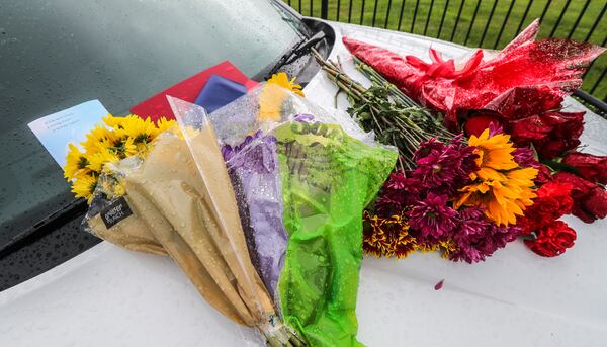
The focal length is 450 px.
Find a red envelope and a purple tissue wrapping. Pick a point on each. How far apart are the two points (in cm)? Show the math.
Red envelope: at (188, 91), depth ~ 83.4 cm
Purple tissue wrapping: at (260, 203), depth ~ 62.8 cm
Difference in the image plane ~ 24.5 cm
Depth difference = 83.4 - 62.8 = 20.6 cm
Total distance = sqrt(difference in the image plane**2 + depth difference**2) = sqrt(24.5**2 + 20.6**2) = 32.0 cm
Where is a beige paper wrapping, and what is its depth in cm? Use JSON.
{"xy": [192, 225], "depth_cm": 59.6}
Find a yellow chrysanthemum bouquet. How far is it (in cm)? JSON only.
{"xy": [109, 152], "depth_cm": 63.5}
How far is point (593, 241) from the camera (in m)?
0.797
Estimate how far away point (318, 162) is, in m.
0.662
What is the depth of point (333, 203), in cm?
63.2
